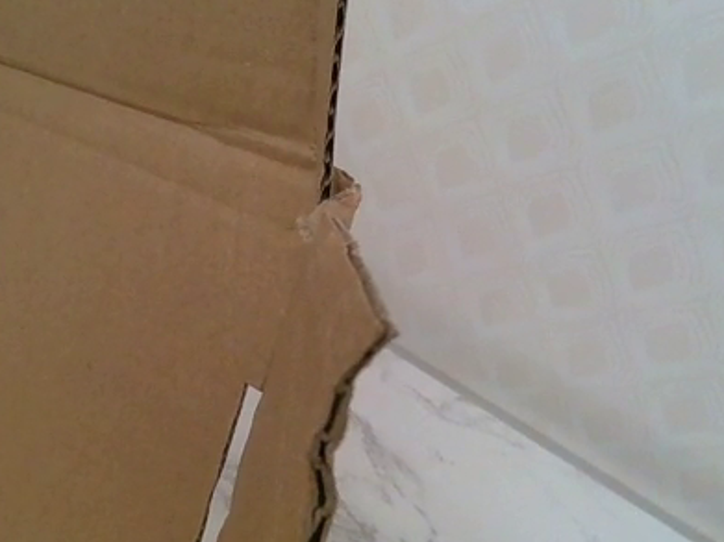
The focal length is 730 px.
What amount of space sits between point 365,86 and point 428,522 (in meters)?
0.264

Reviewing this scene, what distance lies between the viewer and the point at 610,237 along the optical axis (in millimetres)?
436

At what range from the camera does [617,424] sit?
477 millimetres

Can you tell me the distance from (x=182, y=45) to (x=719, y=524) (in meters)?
0.449

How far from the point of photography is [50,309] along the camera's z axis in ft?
0.624

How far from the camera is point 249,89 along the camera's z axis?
145 mm

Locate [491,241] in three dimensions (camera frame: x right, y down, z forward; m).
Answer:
(0.079, -0.018, 0.468)

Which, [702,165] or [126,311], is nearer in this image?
[126,311]

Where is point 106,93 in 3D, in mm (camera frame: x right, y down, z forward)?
(-62, -43, 173)

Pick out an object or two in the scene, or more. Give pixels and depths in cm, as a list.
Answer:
- paper box (15, 326): 20.0 cm

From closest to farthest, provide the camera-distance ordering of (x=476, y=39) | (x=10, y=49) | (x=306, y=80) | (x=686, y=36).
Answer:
(x=306, y=80), (x=10, y=49), (x=686, y=36), (x=476, y=39)

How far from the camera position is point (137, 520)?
0.175 m

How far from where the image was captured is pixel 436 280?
1.629 ft

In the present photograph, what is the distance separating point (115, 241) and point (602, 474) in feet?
1.268

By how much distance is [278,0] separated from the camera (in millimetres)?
132

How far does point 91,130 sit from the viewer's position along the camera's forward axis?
177 mm

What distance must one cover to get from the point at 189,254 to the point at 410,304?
360 mm

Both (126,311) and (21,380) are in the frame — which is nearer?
(126,311)
